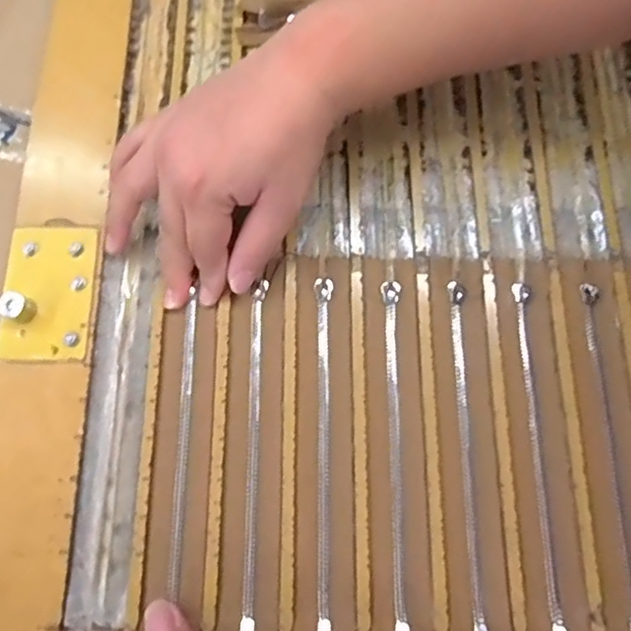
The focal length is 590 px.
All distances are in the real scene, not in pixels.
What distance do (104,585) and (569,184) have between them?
373 mm

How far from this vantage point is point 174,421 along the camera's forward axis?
0.348m

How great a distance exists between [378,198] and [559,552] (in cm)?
23.0

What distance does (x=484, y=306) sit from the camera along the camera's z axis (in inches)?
14.48

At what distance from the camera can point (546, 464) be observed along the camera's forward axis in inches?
13.92

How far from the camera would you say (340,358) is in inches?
14.14

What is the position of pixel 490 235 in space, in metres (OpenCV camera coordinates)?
(0.113, -0.053, 0.379)

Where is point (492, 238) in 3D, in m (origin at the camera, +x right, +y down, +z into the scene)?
(0.114, -0.051, 0.379)

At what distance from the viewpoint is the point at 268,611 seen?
1.082 ft

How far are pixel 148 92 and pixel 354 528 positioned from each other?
0.314 meters

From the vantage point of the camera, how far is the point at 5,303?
33.8 cm

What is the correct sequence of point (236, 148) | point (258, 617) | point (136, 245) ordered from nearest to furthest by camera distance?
point (236, 148), point (258, 617), point (136, 245)

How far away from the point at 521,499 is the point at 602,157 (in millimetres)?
226

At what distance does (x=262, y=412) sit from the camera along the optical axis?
1.156 feet

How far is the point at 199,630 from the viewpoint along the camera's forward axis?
323 millimetres

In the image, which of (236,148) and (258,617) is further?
(258,617)

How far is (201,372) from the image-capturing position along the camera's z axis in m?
0.355

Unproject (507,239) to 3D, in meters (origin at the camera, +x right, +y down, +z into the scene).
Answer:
(0.124, -0.050, 0.380)

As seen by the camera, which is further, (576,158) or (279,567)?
(576,158)

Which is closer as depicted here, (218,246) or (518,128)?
(218,246)

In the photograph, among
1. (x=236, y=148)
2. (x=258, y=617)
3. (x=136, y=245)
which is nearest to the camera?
(x=236, y=148)

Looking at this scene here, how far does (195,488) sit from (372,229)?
0.620 feet

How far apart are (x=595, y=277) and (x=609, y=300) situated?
1.6 centimetres
